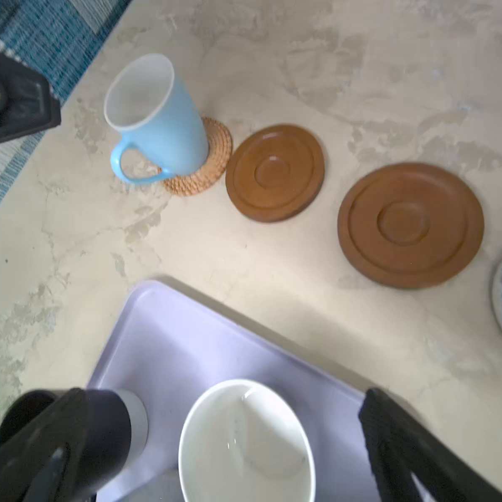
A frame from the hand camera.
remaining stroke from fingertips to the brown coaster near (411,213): 173 millimetres
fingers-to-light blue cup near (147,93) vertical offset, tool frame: Up: 89 millimetres
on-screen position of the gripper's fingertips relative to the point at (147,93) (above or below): Below
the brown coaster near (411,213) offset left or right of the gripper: Right: 169 millimetres
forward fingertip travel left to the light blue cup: 294 millimetres
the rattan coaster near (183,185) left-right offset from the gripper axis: Left: 48 millimetres
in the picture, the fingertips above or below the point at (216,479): Above
